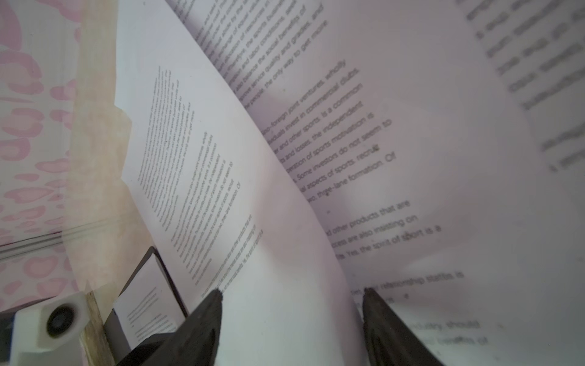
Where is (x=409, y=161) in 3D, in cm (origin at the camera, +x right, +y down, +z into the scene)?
(4.8, -0.8, 8.3)

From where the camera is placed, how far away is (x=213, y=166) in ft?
0.486

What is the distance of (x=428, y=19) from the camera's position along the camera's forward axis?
72 millimetres

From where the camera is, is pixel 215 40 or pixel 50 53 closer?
pixel 215 40

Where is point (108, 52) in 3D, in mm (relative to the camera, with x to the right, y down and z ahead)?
(-204, -138, 230)

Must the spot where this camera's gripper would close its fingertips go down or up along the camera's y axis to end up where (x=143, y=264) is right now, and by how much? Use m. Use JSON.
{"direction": "down", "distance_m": 0.047}

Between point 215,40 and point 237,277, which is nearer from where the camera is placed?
point 215,40

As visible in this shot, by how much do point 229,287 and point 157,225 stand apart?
121 millimetres

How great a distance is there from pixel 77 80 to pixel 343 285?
17.98 inches

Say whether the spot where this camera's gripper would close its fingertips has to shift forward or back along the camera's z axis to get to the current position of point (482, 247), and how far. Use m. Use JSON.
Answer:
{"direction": "back", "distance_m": 0.020}

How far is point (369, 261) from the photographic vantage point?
0.327 ft

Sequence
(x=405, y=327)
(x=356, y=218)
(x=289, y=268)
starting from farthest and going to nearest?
(x=289, y=268), (x=356, y=218), (x=405, y=327)

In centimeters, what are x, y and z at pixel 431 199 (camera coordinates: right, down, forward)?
(5.6, 0.6, 8.1)

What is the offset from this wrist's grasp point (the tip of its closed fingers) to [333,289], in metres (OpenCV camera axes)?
(0.025, 0.004, 0.018)

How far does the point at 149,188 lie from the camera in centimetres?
22.4

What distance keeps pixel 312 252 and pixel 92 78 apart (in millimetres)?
363

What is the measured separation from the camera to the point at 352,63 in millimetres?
88

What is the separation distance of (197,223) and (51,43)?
368mm

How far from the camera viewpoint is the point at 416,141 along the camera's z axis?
0.264ft

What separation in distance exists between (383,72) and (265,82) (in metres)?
0.061

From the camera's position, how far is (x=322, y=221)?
0.110 m

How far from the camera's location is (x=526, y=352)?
0.073m

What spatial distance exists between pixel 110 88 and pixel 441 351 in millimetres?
364

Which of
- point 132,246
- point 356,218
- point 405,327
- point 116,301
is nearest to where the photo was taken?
point 405,327

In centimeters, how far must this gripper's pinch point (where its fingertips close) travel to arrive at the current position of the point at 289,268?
3.2

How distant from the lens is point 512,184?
0.222ft

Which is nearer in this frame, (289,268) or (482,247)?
(482,247)
